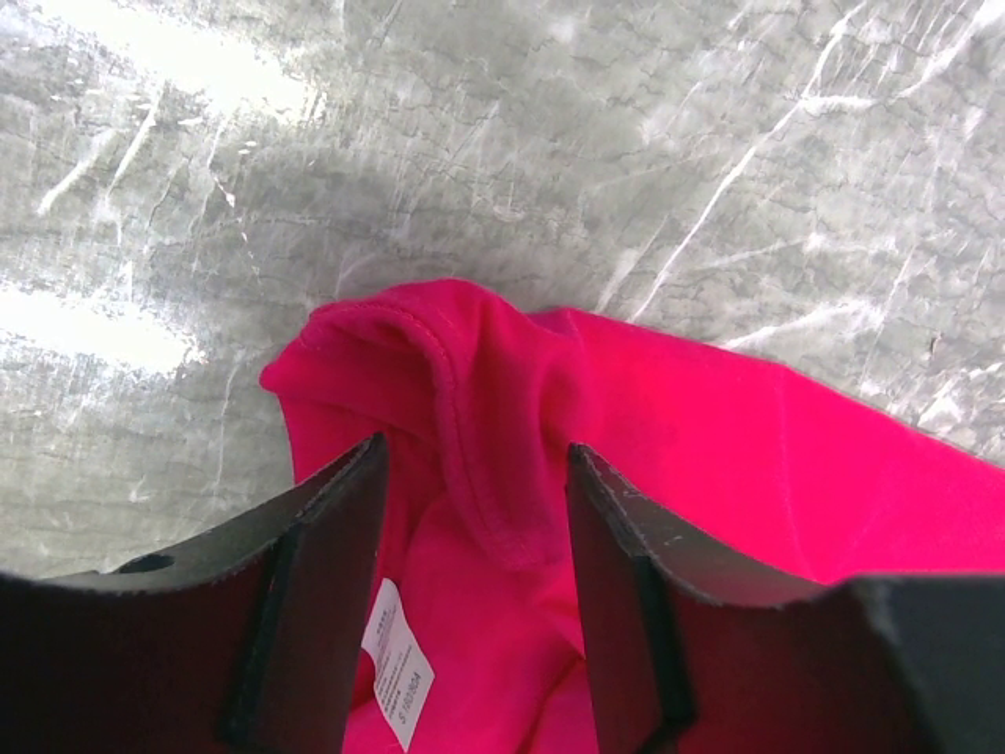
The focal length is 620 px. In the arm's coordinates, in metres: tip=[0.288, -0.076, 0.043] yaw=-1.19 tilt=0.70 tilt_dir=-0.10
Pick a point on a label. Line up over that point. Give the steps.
Label: pixel (396, 665)
Going straight down, the gripper lands at: (463, 439)
Gap right in the picture ~ -0.020 m
Gap up in the picture ~ -0.064 m
Picture right, in the arm's axes = (cos(yaw), sin(yaw)) = (cos(-1.19), sin(-1.19)) = (0.372, -0.928)
Picture up, in the arm's axes = (-sin(yaw), cos(yaw)) = (0.928, 0.372)
Move = gap right * picture right + gap up * picture up = -0.020 * (0.372, -0.928) + (-0.064) * (0.928, 0.372) = (-0.067, -0.005) m
Target = tip + move = (0.288, -0.076) + (-0.067, -0.005) = (0.221, -0.081) m
Distance to move = sqrt((-0.067)**2 + (-0.005)**2) = 0.067 m
Lined up before the move (within 0.02 m)? 0.067 >= 0.02, so no
